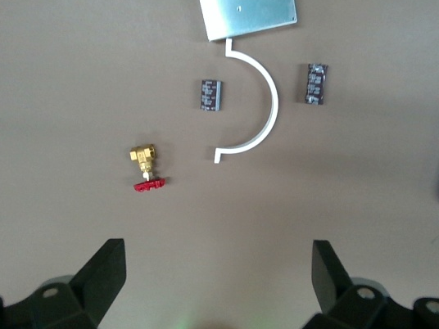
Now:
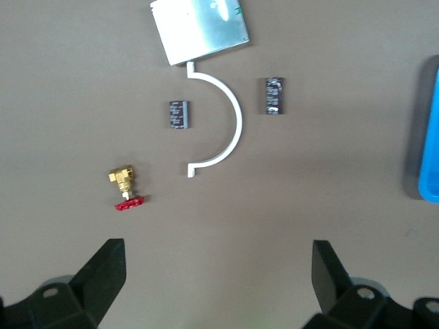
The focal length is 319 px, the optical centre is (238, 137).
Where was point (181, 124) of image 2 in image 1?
[212, 106]
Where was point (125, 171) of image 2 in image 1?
[147, 150]
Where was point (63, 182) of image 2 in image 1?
[80, 156]
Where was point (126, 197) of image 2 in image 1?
[146, 178]
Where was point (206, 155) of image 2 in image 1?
[235, 140]
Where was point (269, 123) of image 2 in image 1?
[305, 113]
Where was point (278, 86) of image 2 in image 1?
[321, 74]
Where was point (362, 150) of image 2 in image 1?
[400, 150]
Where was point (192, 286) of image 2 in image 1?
[205, 273]
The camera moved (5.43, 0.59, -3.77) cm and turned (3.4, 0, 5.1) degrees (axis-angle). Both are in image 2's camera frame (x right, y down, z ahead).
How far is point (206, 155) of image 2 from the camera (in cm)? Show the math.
Match in image 1: (235, 140)
Lens distortion: small
With the camera's turn undone = (235, 140) rotated by (-3.4, 0, -5.1) degrees = (236, 159)
Disparity in x = 236 - 206 = 30 px
Pixels from centre = 236 - 238 = -2 px
Depth = (focal length * move right - pixels from centre * move ahead) / disparity = (319 * 5.43 - (-2) * (-3.77)) / 30 = (1732.17 - 7.54) / 30 = 1724.63 / 30 = 57.5 cm
